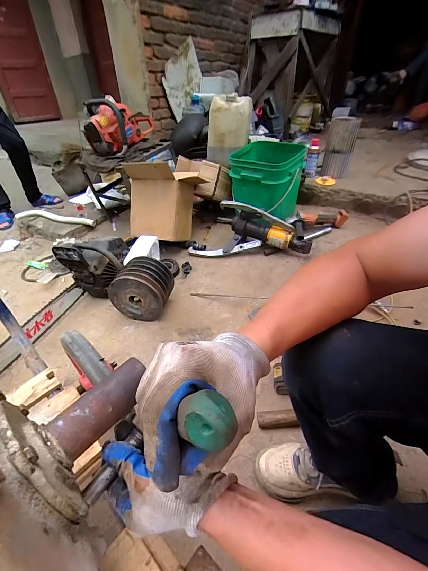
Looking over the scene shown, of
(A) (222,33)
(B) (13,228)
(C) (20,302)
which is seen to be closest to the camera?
(A) (222,33)

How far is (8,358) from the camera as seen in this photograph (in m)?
0.86

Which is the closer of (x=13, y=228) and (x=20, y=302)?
(x=20, y=302)

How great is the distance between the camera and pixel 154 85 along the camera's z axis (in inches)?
48.42

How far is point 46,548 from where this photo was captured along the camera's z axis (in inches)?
7.16

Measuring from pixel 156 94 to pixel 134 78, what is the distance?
128mm

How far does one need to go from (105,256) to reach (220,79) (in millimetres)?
917

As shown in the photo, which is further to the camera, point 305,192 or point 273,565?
point 305,192

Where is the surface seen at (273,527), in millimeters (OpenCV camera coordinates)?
(54, 221, 247)

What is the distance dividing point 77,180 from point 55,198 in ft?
0.67

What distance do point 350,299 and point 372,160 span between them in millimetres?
1299

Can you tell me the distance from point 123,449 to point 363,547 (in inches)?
9.56

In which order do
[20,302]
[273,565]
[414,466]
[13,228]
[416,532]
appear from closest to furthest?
[273,565] < [416,532] < [414,466] < [20,302] < [13,228]

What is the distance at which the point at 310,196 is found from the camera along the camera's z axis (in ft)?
4.29

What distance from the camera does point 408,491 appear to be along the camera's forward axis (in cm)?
57.2

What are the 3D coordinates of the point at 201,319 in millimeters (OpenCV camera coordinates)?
(-48, 132, 1061)

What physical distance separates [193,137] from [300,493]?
1.55m

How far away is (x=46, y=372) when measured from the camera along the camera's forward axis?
58.9 centimetres

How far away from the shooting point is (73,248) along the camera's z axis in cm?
96.8

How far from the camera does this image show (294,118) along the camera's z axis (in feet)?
4.78

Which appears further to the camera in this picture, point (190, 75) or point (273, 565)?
point (190, 75)

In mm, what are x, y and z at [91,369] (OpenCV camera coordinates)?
(-271, 185, 600)

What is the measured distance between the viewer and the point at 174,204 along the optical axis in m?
1.19
